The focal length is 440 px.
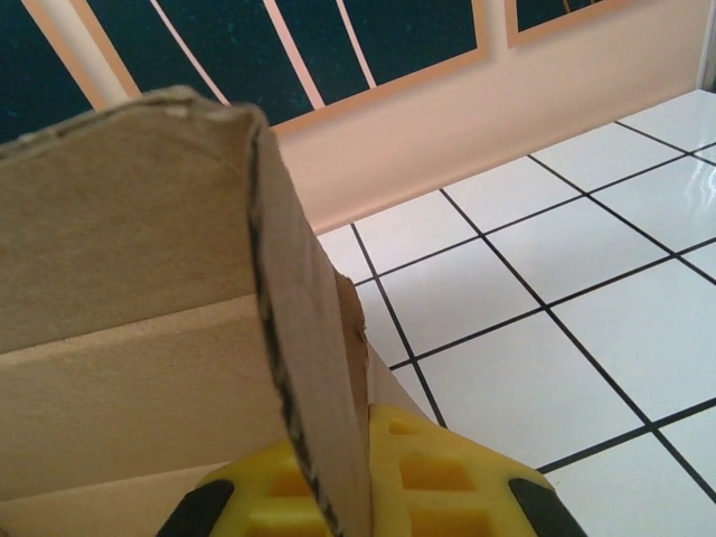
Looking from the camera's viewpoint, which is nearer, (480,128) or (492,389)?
(492,389)

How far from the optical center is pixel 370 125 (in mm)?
444

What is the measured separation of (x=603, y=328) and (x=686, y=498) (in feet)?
0.35

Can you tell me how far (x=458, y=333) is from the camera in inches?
12.37

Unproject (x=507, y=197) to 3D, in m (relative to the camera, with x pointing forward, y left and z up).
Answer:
(0.419, -0.142, 0.072)

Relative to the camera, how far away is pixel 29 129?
38.3 centimetres

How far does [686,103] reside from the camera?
44.9 cm

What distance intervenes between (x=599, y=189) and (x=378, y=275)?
21.0 cm

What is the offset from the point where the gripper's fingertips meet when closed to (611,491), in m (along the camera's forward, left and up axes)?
(0.121, -0.122, -0.072)

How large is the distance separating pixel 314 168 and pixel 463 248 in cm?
17.8

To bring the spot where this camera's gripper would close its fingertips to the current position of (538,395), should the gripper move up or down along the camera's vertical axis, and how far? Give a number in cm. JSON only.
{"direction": "down", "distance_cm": 3.8}

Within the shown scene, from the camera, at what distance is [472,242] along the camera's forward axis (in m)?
0.39

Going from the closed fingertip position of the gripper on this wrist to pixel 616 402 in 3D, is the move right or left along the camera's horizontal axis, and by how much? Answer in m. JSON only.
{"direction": "right", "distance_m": 0.143}

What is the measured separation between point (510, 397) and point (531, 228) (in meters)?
0.17

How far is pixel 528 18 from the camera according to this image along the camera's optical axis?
419mm

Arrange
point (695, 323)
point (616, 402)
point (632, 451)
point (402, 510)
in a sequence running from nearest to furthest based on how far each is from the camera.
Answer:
point (402, 510), point (632, 451), point (616, 402), point (695, 323)

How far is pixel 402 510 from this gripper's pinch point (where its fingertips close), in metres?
0.04

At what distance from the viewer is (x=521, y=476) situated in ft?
0.21

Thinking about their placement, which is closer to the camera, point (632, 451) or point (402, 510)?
point (402, 510)

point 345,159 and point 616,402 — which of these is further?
point 345,159

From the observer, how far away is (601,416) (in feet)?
0.79

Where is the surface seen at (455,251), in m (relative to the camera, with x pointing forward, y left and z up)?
(0.384, -0.085, 0.019)

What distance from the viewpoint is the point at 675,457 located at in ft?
0.71

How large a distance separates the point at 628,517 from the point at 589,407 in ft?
0.19

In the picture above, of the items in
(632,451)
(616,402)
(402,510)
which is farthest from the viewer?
(616,402)

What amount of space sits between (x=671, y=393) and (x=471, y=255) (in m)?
0.17

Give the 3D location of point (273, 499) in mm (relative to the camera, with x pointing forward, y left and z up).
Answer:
(61, 12, -31)
